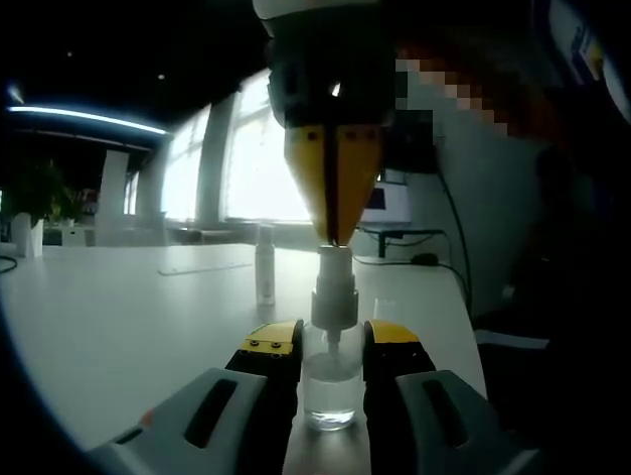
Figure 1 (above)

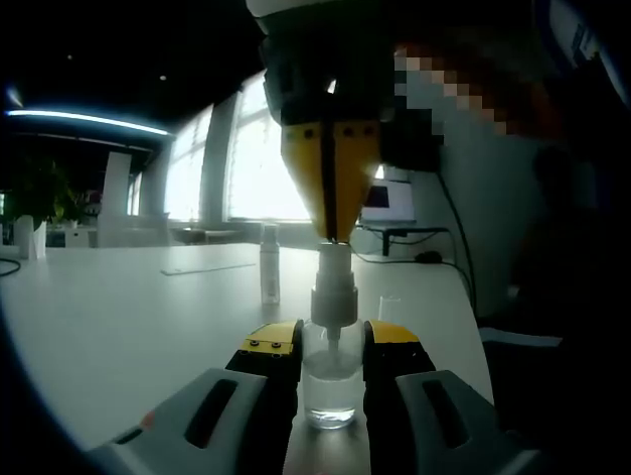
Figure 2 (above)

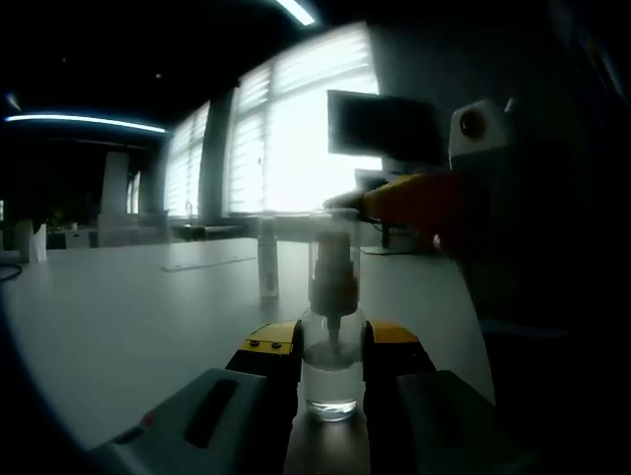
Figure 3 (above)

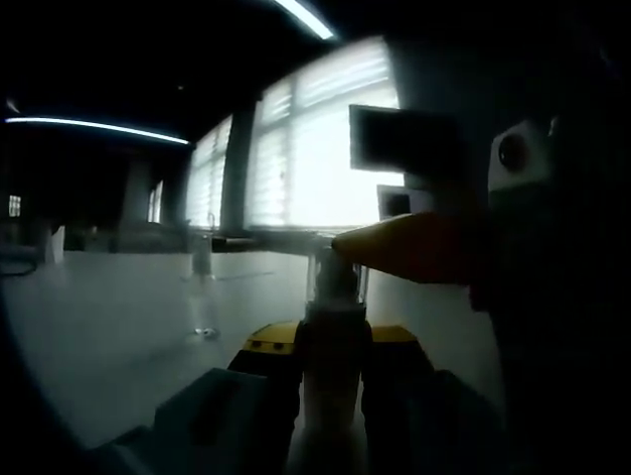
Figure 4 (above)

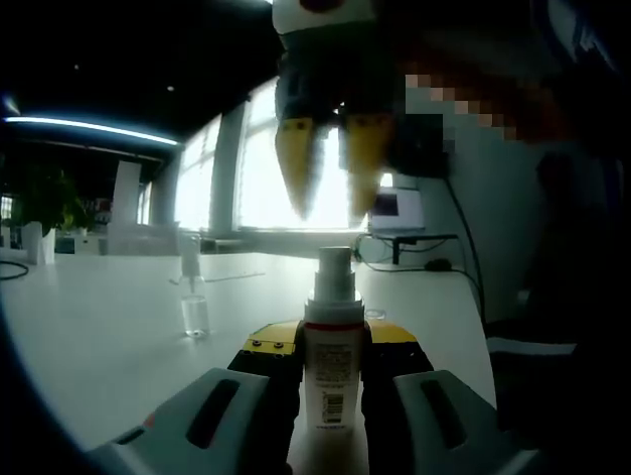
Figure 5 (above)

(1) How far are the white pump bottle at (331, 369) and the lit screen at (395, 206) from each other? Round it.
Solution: Straight line: 1.0 m.
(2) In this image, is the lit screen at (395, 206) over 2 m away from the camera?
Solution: no
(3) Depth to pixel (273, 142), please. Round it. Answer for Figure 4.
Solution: Roughly 2.1 m.
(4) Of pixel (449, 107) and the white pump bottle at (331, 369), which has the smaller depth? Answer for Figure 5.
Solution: The white pump bottle at (331, 369).
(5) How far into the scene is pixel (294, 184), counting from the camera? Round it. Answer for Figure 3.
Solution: That's 1.7 m.
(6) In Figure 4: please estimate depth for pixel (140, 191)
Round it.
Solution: I'd estimate 3.5 m.
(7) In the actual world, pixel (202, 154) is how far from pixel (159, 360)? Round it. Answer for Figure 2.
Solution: Around 3.2 m, point to point.
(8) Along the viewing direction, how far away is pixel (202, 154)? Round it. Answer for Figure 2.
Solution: It's about 2.6 m away.
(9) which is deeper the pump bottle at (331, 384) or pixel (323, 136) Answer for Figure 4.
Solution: Farther: pixel (323, 136)
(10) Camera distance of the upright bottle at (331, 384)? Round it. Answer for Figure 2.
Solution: Around 0.1 m.
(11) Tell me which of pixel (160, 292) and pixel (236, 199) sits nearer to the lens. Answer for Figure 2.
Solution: The closer one is pixel (160, 292).
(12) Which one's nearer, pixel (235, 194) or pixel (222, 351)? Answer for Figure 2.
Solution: Pixel (222, 351) sits closer.
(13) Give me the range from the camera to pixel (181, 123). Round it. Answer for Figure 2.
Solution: The depth is 3.1 m.
